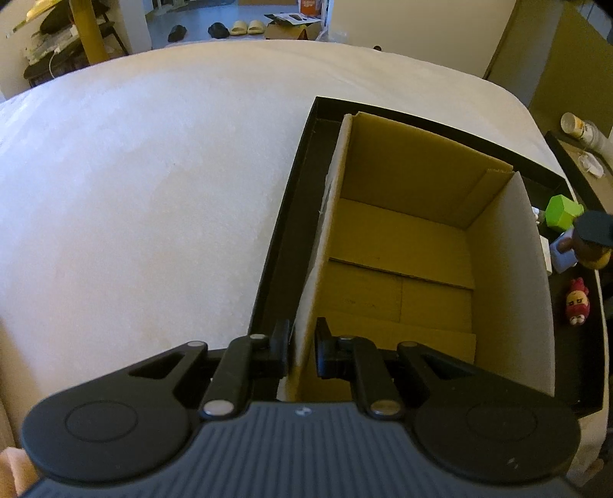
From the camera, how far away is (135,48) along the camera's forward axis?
107.8 cm

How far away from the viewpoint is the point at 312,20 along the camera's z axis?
105.9cm

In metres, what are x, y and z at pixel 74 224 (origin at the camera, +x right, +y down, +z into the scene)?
(-0.252, -0.035, 0.239)

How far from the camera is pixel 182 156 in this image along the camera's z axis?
28.3cm

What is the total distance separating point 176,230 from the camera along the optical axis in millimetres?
239

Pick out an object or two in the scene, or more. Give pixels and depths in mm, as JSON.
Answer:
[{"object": "black tray", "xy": [282, 238], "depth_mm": 236}, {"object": "white bed", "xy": [134, 199], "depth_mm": 255}]

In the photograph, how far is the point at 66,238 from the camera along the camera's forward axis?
232 mm

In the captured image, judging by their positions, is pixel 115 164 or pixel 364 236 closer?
pixel 364 236

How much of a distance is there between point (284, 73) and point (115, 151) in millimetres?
271

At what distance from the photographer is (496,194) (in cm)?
19.2

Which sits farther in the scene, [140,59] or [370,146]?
[140,59]

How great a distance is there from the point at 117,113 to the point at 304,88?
0.939 ft

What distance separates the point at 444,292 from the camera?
213mm

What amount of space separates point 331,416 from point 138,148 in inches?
14.00

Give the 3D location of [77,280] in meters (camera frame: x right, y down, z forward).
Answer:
(-0.216, 0.023, 0.211)

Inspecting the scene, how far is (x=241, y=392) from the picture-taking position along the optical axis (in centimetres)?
6.6

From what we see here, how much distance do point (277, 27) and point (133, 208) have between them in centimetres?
131.8

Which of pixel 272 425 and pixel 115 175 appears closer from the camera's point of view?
pixel 272 425
